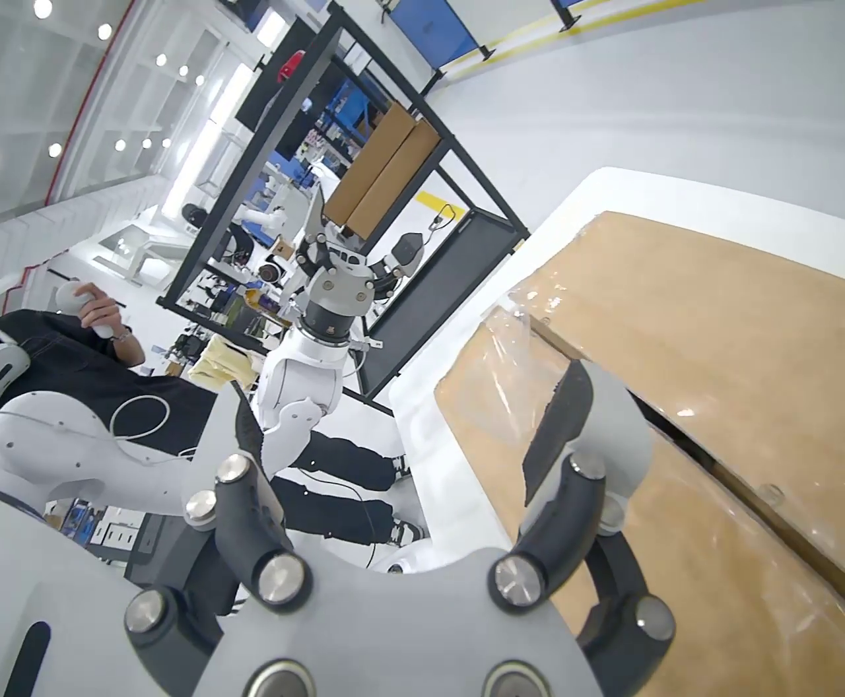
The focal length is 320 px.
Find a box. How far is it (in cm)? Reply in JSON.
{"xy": [424, 138], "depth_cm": 76.7}
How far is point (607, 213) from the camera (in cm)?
28.5
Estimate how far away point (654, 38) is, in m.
1.449
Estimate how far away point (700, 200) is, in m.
0.386
